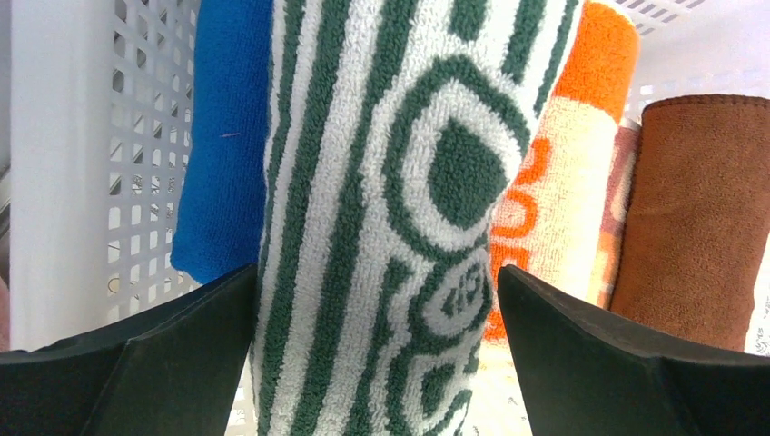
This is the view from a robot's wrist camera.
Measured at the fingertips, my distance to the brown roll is 19.1 cm.
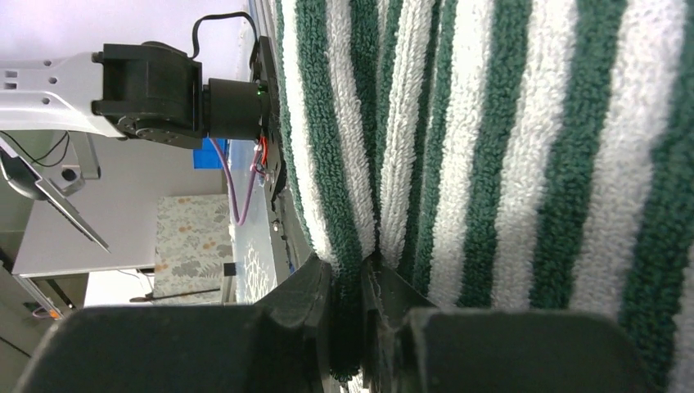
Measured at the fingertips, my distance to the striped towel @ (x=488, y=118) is 8.4 cm.
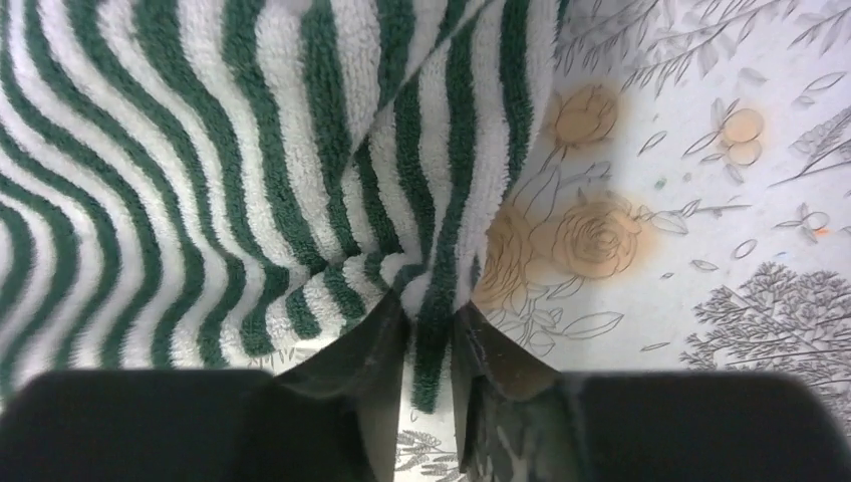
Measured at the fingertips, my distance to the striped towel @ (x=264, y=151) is 7.1 cm.
